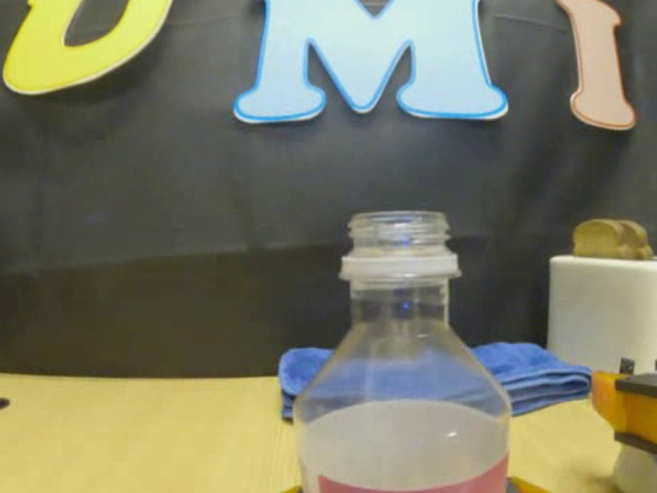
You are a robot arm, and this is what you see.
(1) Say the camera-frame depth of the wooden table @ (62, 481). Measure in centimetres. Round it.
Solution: 28 cm
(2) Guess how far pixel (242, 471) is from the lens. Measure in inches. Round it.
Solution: 12 in
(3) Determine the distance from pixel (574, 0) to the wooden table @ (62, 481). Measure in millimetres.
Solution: 1040 mm
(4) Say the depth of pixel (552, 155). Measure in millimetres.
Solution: 579 mm
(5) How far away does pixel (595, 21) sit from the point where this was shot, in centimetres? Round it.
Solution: 59 cm
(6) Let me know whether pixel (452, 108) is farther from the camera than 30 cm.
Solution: yep
